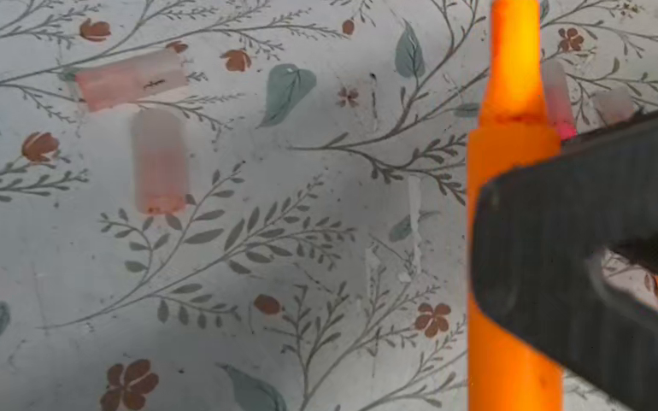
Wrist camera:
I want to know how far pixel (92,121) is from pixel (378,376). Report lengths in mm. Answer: Around 146mm
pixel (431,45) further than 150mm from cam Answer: Yes
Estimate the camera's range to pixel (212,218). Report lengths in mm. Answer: Around 249mm
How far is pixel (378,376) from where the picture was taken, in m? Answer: Around 0.22m
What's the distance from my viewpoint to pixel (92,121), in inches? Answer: Around 10in
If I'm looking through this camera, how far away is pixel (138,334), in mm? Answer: Around 232mm
